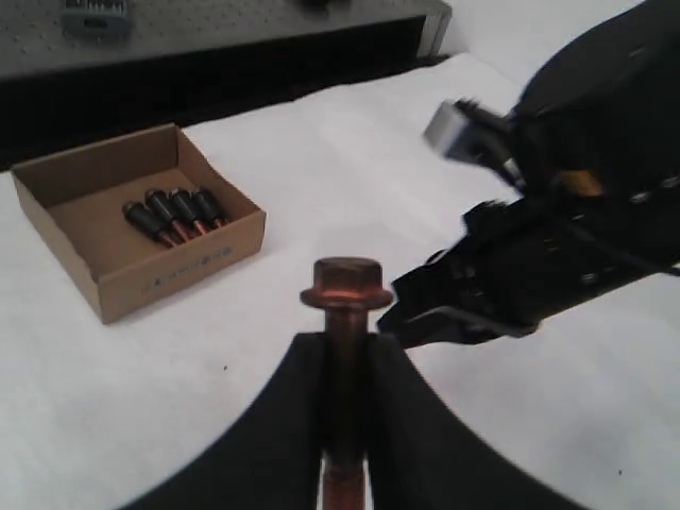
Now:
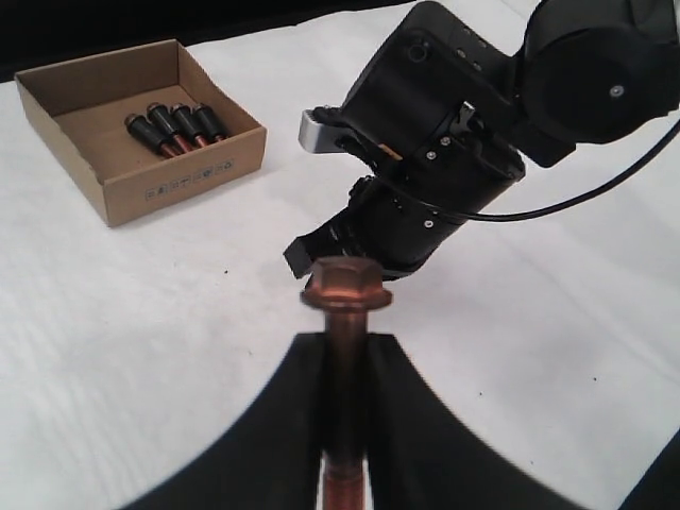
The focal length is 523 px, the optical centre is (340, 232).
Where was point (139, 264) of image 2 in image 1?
[134, 363]
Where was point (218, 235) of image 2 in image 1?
[217, 326]
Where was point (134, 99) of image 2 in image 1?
[132, 184]
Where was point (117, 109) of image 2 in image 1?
[114, 196]
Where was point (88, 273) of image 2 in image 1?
[80, 376]
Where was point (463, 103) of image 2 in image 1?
moved
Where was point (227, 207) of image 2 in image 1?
[227, 294]
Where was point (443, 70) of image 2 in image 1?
moved
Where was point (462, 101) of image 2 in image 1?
moved
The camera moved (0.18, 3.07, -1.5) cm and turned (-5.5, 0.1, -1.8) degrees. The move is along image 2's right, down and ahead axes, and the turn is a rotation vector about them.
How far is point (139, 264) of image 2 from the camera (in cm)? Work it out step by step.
Match in image 1: (134, 363)
Lens distortion: small
Corrected for the turn = (134, 363) rotated by (5.5, -0.1, 1.8) degrees = (134, 304)
Shift in y = 304 - 264 = 40 px
Pixels from centre = 304 - 232 = 72 px
Depth = (focal length * move down - pixels from centre * move ahead) / shift = (523 * 3.07 - 72 * (-1.5)) / 40 = (1605.61 - (-108)) / 40 = 1713.61 / 40 = 42.8 cm
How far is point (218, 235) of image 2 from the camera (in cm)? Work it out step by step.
Match in image 1: (217, 326)
Lens distortion: small
Corrected for the turn = (217, 326) rotated by (5.5, -0.1, 1.8) degrees = (215, 271)
Shift in y = 271 - 235 = 36 px
Pixels from centre = 271 - 232 = 39 px
Depth = (focal length * move down - pixels from centre * move ahead) / shift = (523 * 3.07 - 39 * (-1.5)) / 36 = (1605.61 - (-58.5)) / 36 = 1664.11 / 36 = 46.2 cm
